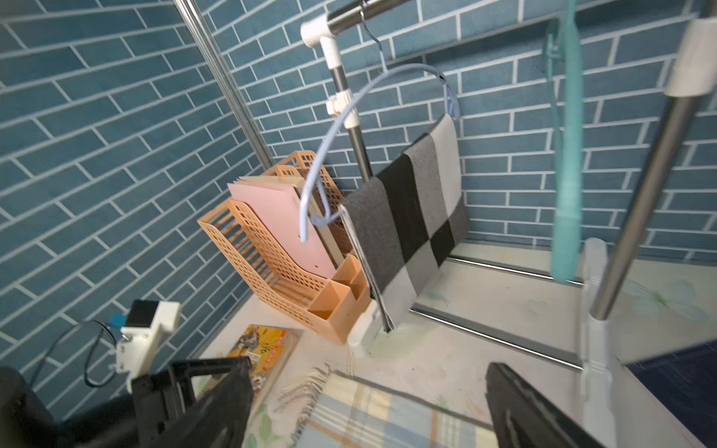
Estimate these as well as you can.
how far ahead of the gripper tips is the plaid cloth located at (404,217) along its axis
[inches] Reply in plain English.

Only counting the approach direction, the plaid cloth located at (404,217) is forward of the fingertip plane by 12.6in.

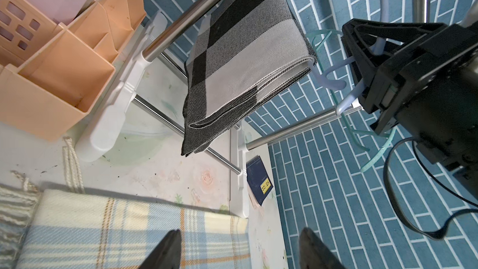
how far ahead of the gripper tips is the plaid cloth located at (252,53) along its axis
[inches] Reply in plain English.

Only counting the approach direction, the plaid cloth located at (252,53) is forward of the fingertip plane by 8.5in.

